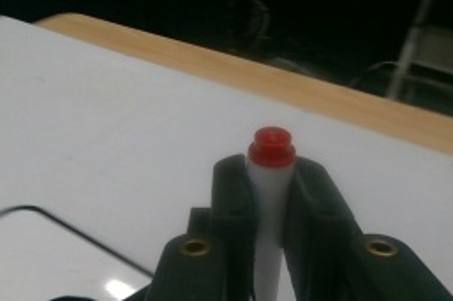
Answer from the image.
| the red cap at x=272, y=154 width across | 1.0 centimeters. |
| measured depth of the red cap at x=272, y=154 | 9.0 centimeters. |
